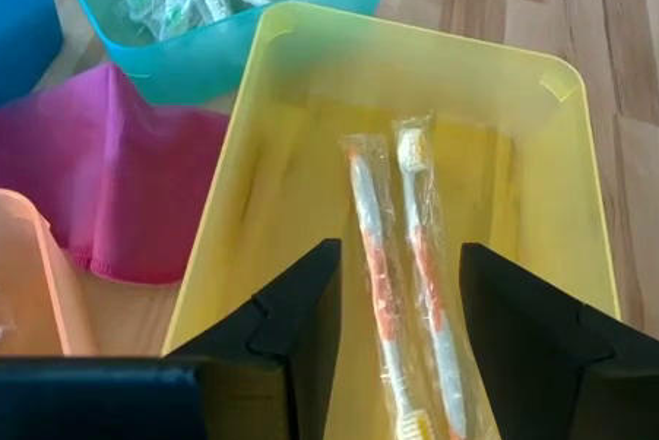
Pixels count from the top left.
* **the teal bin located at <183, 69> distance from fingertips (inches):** 7.9
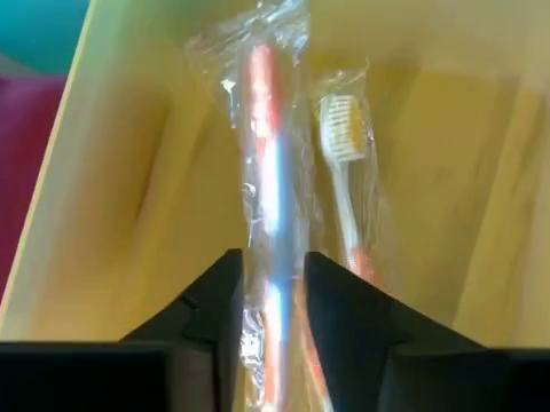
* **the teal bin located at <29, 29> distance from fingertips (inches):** 5.2
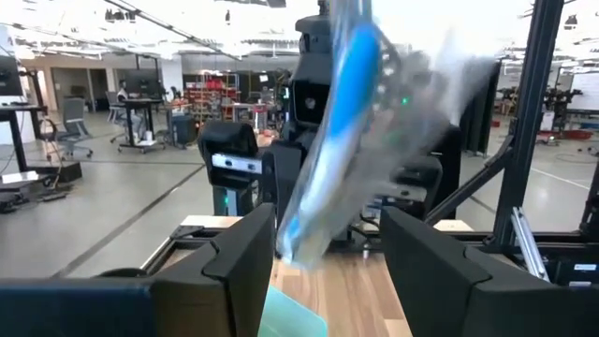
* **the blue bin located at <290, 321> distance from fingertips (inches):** 13.9
